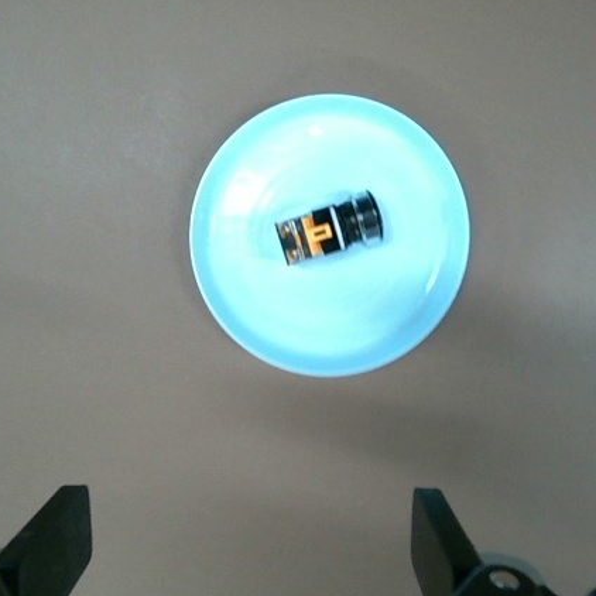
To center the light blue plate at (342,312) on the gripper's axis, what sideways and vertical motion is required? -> 0.050 m right, then 0.042 m up.
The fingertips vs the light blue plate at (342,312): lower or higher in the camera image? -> Lower.
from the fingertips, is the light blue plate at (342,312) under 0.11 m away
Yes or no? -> No.
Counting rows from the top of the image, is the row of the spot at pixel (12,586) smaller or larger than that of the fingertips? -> Larger.
